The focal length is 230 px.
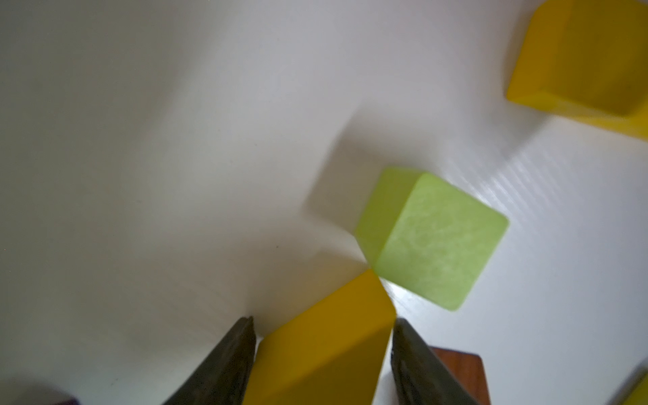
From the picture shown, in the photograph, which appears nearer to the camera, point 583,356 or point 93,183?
point 93,183

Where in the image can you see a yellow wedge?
[325, 344]

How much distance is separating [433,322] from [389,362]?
2.7 centimetres

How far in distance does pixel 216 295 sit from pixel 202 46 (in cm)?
8.5

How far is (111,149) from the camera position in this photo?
0.255ft

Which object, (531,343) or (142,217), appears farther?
(531,343)

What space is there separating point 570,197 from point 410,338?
0.08 m

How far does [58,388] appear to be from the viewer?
9.6 centimetres

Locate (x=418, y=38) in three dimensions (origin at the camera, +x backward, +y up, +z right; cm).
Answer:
(-7.5, 5.1, 3.2)

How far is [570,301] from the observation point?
101 millimetres

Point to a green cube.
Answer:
(434, 241)

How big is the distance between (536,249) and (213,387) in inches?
4.99

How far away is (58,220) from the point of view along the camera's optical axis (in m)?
0.08

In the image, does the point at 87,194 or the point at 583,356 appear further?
the point at 583,356

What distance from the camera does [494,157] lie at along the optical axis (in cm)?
8.5

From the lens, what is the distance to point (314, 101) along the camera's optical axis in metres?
0.08

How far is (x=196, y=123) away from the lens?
7.8cm

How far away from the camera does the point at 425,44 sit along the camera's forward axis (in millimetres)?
76

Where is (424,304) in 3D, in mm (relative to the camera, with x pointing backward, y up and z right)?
(-98, -42, 44)
